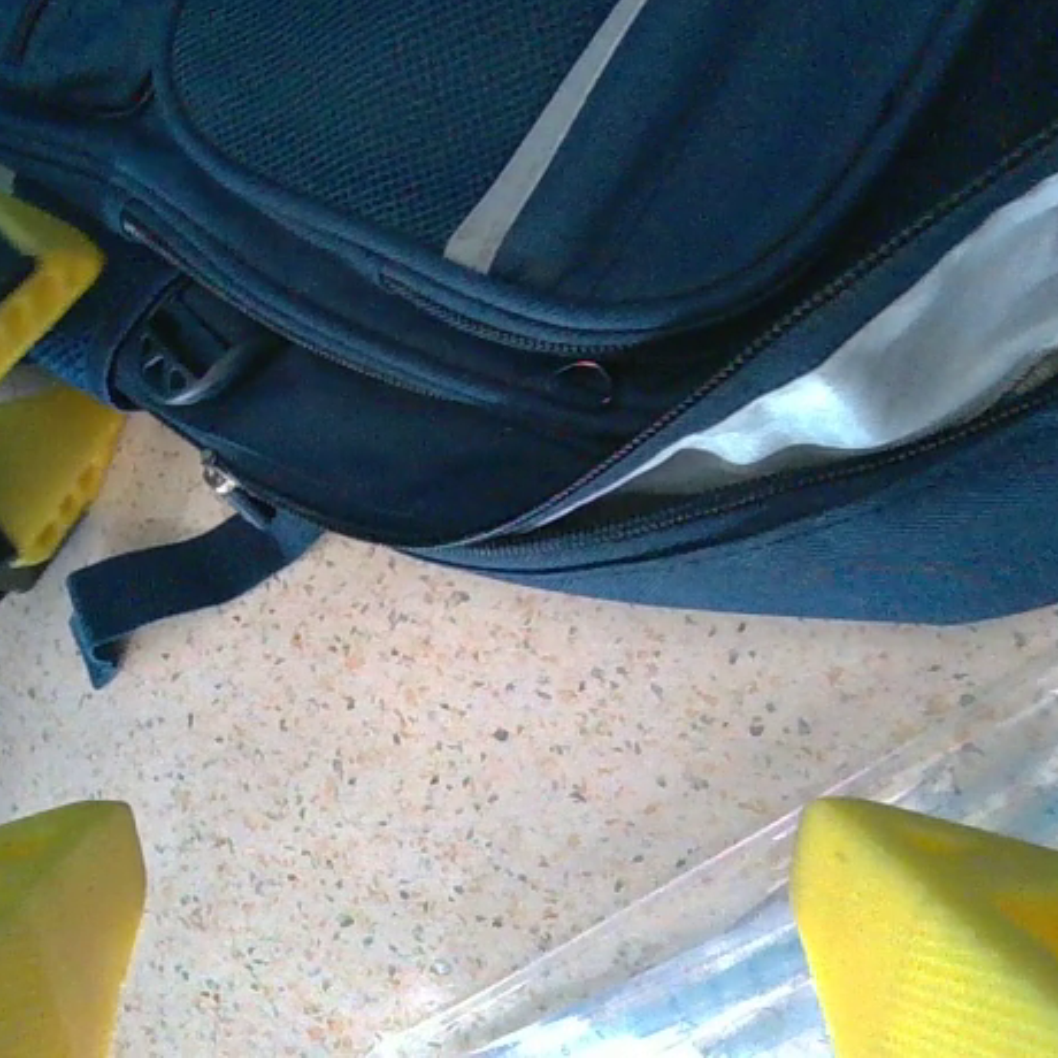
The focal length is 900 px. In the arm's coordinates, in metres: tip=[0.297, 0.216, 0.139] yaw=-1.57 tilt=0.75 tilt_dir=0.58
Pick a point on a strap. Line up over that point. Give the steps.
Strap: pixel (164, 589)
Going straight down, the gripper lands at: (718, 740)
Gap right in the image: about -0.160 m
Gap up in the image: about 0.039 m
Image right, in the arm's axes = (cos(yaw), sin(yaw)) = (cos(-1.57), sin(-1.57)) = (0.001, -1.000)
Image up, in the arm's axes = (-sin(yaw), cos(yaw)) = (1.000, 0.001)
Move = gap right * image right + gap up * image up = -0.160 * (0.001, -1.000) + 0.039 * (1.000, 0.001) = (0.039, 0.160) m
New position = tip + move = (0.297, 0.216) + (0.039, 0.160) = (0.336, 0.376) m
Length of the move = sqrt(0.039^2 + 0.160^2) = 0.165 m
Lined up already (within 0.02 m)? 0.165 >= 0.02, so no
